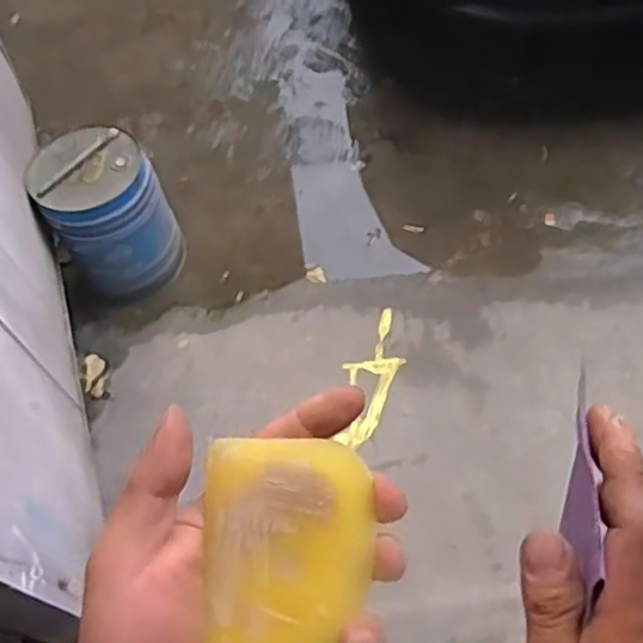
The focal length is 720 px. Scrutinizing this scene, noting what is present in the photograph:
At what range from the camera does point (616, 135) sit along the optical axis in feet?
6.487

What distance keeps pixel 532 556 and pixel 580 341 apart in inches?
56.25

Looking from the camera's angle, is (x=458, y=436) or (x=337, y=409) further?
(x=458, y=436)

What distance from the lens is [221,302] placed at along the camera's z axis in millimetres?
1865

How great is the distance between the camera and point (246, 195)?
77.28 inches

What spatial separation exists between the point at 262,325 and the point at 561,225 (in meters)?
0.824

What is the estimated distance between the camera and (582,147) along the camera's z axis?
197.7 centimetres

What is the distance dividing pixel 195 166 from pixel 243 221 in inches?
10.95

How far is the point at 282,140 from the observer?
83.21 inches

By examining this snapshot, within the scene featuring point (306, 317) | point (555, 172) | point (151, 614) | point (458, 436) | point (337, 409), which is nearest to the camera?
point (151, 614)

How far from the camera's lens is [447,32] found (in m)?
2.026

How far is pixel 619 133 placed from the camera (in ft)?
6.500

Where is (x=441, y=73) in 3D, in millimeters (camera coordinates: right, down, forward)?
(346, -712, 2068)

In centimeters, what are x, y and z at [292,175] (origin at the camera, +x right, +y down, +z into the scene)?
(-8.1, -41.0, 203.3)

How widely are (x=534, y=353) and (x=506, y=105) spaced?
31.60 inches

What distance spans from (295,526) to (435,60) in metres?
1.997

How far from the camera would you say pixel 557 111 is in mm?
2010

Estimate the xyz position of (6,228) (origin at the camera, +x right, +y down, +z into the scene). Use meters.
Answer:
(-0.597, -0.176, 1.409)

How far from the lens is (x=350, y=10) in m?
2.325

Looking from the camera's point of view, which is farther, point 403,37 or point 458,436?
point 403,37

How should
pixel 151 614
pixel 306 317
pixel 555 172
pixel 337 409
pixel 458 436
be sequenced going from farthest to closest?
pixel 555 172 > pixel 306 317 > pixel 458 436 > pixel 337 409 > pixel 151 614

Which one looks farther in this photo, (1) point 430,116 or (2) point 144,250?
(1) point 430,116

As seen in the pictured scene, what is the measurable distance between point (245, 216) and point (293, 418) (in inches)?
65.13
